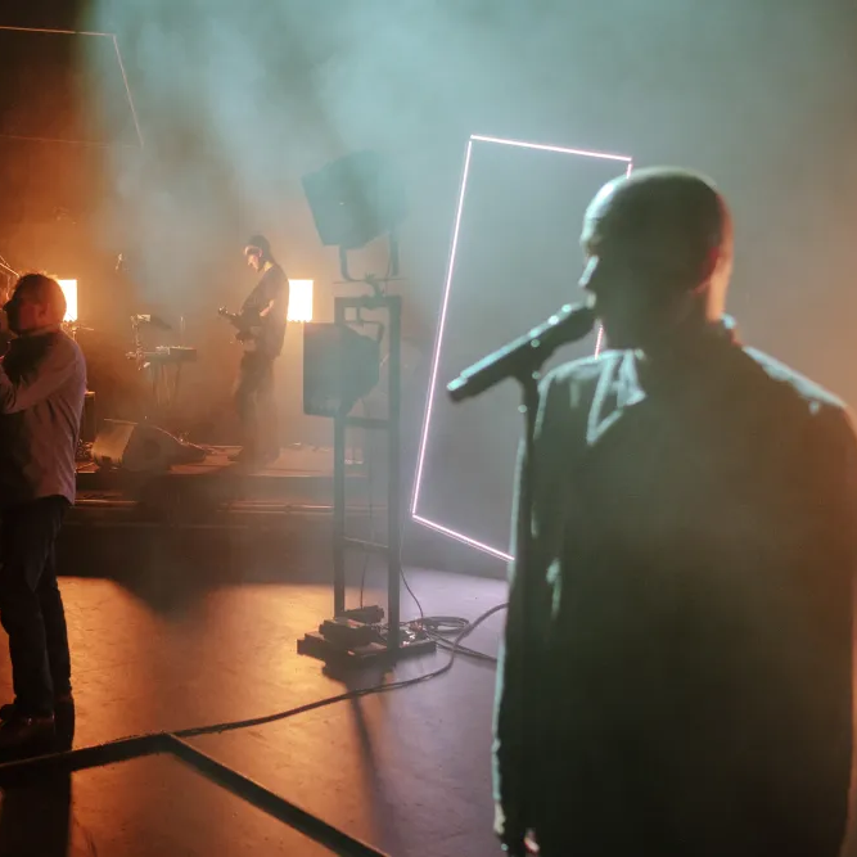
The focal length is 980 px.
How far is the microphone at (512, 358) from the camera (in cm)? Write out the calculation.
Edge pixels: (451, 401), (593, 310)
Physical span across the view ≈ 22.6 cm
Apparent span = √((593 - 451)² + (401 - 310)²) = 169 px
Depth = focal length × physical span / apparent span = 980 × 22.6 / 169 = 131.1 cm
